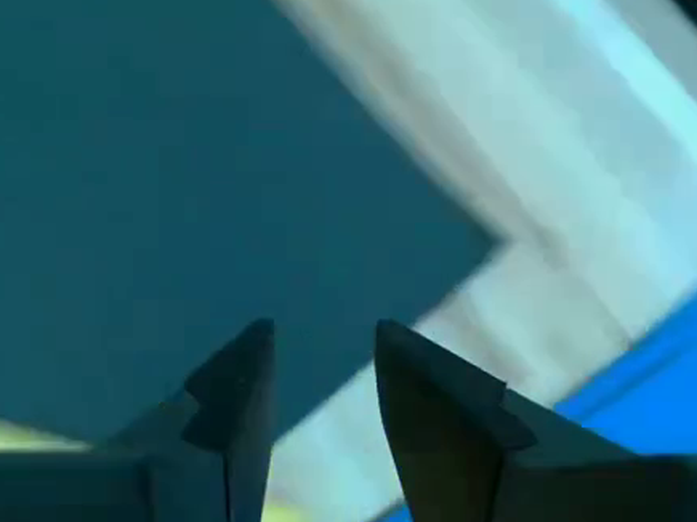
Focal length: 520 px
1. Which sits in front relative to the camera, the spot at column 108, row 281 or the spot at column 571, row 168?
the spot at column 108, row 281
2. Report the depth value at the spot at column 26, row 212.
7.7 inches
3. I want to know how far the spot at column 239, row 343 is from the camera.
3.5 inches
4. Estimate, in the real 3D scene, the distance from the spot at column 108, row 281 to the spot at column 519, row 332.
6.5 inches
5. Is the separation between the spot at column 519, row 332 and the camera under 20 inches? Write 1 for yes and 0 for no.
1
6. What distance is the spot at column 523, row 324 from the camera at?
8.7 inches
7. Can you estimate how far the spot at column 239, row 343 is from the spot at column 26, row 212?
6.2 inches
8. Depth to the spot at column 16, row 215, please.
7.7 inches
